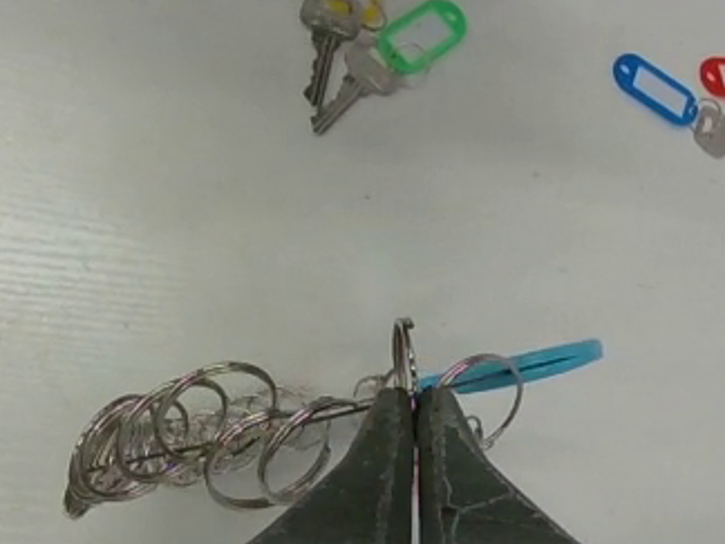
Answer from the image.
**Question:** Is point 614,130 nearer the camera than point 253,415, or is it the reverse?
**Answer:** Point 253,415.

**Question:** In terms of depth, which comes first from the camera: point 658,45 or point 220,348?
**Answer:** Point 220,348.

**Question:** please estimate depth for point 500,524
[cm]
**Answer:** Approx. 8.6cm.

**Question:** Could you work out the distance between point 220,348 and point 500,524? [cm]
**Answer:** Approx. 23.4cm.

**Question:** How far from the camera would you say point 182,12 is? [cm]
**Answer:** Approx. 34.0cm.

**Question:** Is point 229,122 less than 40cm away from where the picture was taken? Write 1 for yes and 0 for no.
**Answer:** 1

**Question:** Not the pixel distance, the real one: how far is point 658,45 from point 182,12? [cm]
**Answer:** Approx. 22.8cm.

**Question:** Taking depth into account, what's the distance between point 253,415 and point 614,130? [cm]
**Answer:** Approx. 21.3cm.

